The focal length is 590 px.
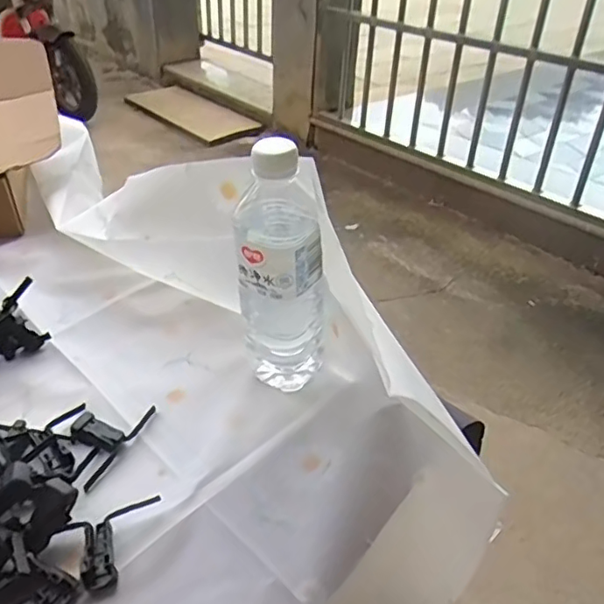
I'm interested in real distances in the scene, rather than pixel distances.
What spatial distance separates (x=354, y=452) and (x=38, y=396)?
0.885 feet

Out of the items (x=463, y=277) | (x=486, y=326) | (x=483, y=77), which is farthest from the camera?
(x=483, y=77)

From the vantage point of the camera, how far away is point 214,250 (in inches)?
20.76

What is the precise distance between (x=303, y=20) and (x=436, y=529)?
2076mm

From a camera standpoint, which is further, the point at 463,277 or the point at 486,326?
the point at 463,277

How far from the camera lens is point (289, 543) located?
39.0cm

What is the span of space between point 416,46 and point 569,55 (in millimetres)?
541

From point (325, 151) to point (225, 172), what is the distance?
6.214 ft

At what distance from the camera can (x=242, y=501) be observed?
0.42m

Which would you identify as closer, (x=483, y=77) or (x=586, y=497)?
(x=586, y=497)

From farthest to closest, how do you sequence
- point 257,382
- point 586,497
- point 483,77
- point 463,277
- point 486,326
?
point 483,77
point 463,277
point 486,326
point 586,497
point 257,382

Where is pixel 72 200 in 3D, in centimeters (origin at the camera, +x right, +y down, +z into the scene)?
(-26.4, -11.6, 67.5)

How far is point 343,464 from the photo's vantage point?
1.423 feet

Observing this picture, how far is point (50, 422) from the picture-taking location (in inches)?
18.68

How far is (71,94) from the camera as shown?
2379 mm

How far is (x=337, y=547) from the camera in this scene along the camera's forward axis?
39.1 cm

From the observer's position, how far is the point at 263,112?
8.276 ft

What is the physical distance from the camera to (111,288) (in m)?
0.61

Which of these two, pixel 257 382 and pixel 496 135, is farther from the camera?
pixel 496 135

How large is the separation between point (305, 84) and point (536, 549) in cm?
179.9

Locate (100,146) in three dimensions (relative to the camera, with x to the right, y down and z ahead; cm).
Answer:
(-90.8, -69.9, 265.0)

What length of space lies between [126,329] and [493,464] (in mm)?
780

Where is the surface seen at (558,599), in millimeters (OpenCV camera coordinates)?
(387, 448, 888)
